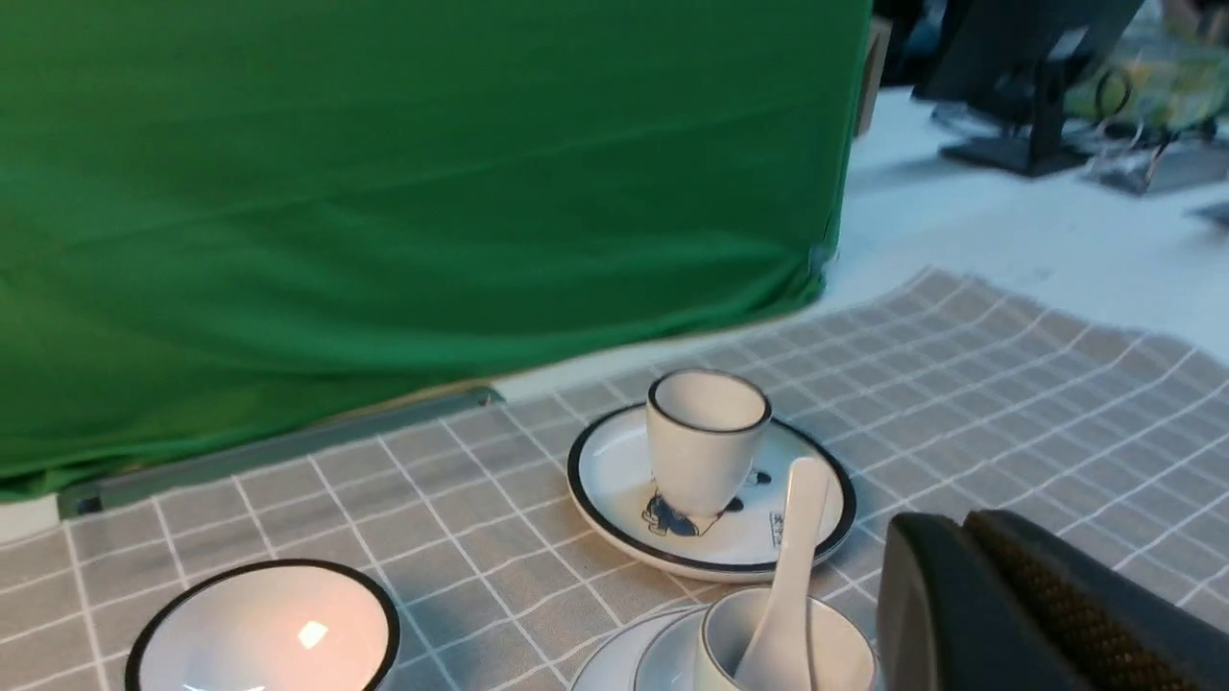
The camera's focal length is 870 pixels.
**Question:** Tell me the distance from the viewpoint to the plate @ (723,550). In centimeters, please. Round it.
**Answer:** Maybe 54 centimeters.

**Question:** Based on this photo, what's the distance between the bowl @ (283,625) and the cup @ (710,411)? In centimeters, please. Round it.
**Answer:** Around 28 centimeters, point to point.

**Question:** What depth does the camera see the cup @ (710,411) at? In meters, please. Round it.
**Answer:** 0.56 meters, roughly.

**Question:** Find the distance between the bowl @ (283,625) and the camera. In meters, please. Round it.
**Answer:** It's about 0.41 meters away.

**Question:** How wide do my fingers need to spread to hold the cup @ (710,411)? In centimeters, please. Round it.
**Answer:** Best guess: 7 centimeters.

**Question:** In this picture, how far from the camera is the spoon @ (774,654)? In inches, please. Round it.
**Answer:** The camera is 15 inches from the spoon @ (774,654).

